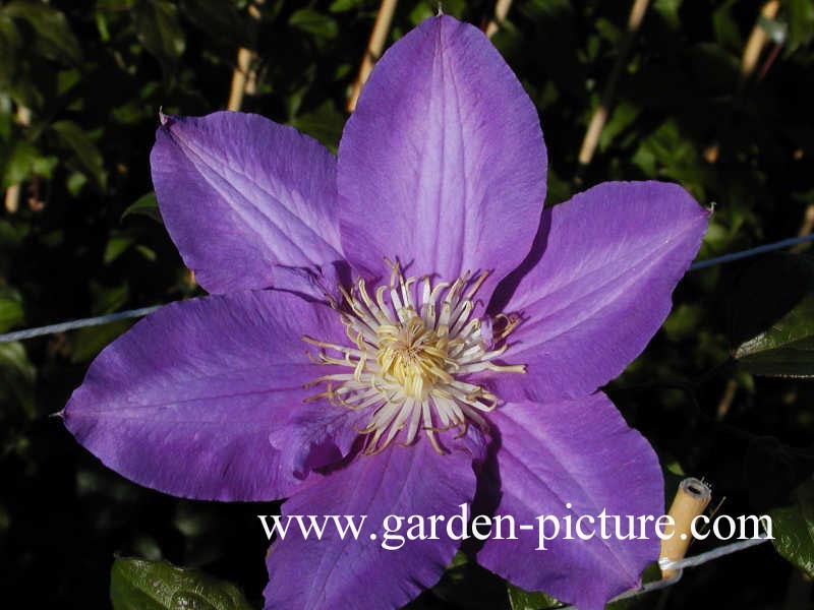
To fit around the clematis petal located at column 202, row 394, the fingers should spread 2 inches.
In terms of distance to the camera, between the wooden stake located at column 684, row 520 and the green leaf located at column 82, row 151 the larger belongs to the green leaf.
